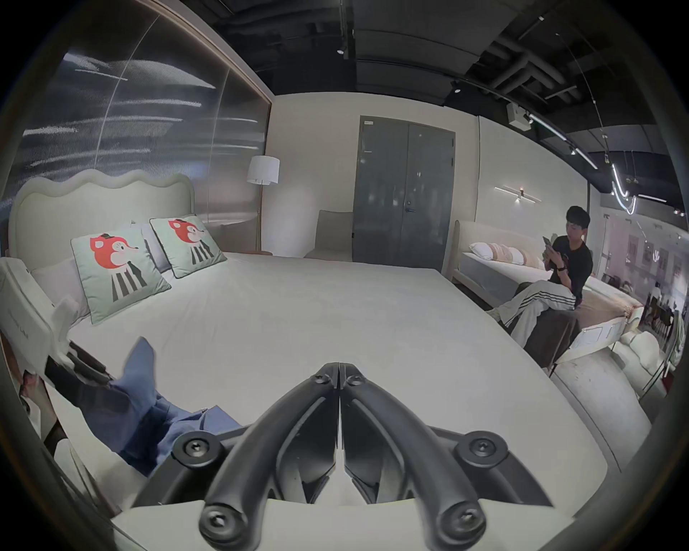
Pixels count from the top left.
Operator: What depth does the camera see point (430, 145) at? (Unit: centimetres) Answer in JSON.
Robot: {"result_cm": 241.9}
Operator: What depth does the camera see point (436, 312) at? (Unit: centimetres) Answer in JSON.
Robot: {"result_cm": 72.8}
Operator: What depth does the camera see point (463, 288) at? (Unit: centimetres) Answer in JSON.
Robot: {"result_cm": 246.4}
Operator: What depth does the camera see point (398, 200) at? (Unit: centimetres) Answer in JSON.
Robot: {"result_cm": 270.8}
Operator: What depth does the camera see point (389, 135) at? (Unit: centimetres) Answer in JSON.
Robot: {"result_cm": 242.2}
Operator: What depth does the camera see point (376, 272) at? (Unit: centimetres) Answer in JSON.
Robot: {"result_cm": 119.9}
